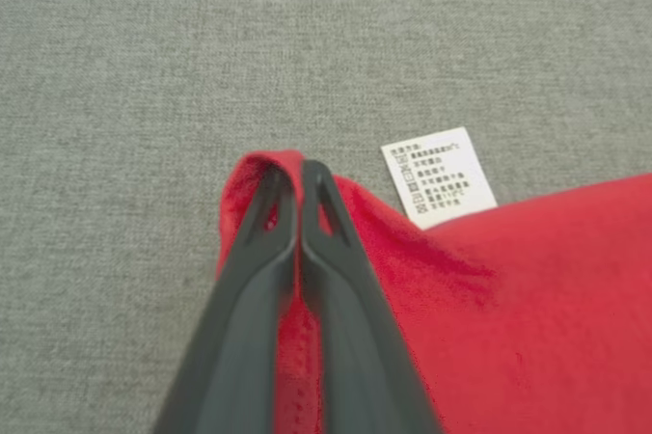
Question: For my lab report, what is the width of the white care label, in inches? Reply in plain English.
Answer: Close to 1.0 inches.

